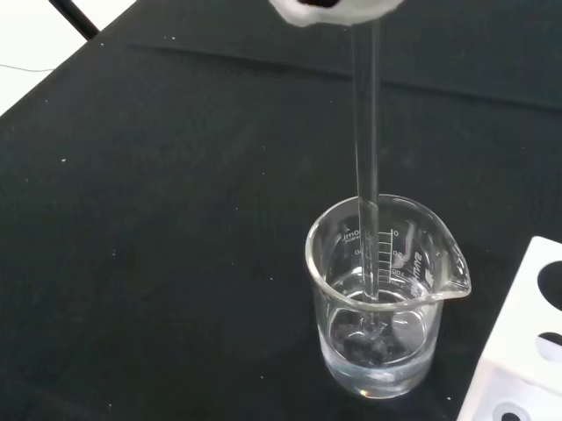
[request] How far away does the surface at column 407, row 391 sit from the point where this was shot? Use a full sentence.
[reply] The camera depth at the surface at column 407, row 391 is 29.8 cm.
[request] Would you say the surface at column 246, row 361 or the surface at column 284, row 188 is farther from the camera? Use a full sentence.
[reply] Of the surface at column 246, row 361 and the surface at column 284, row 188, the one sitting further away is the surface at column 284, row 188.
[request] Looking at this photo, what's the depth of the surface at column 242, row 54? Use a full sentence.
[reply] Judging by eye, the surface at column 242, row 54 is 54.5 cm from the camera.
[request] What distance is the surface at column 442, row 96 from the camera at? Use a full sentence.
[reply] The photo places the surface at column 442, row 96 at a depth of 46.5 cm.
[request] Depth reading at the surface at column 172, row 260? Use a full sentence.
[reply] The surface at column 172, row 260 has a depth from the camera of 37.8 cm.
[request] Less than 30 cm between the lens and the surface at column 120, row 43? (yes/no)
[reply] no
